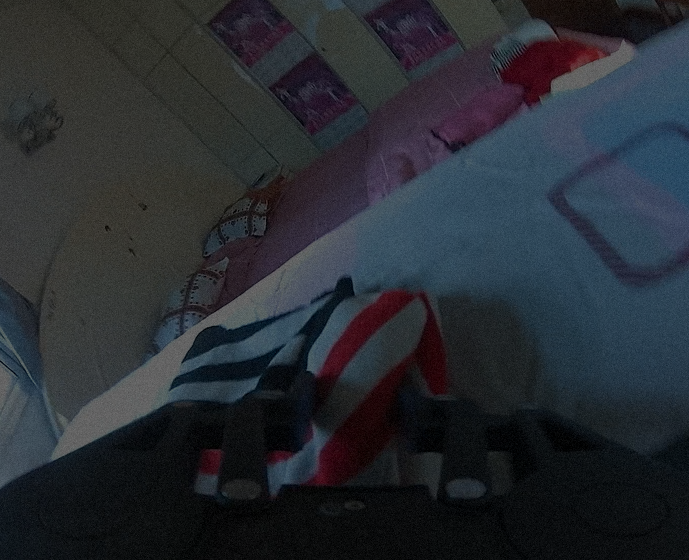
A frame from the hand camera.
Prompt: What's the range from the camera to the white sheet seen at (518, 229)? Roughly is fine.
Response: 21cm

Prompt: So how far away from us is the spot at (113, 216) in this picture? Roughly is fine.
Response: 152cm

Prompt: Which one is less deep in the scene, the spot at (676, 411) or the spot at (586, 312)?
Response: the spot at (676, 411)

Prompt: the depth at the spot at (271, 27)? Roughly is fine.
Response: 194cm

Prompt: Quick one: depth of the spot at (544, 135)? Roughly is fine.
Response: 25cm

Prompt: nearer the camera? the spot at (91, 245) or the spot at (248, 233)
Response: the spot at (91, 245)

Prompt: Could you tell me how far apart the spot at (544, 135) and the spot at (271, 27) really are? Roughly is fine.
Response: 230cm

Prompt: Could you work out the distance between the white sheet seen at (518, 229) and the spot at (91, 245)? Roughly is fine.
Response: 165cm

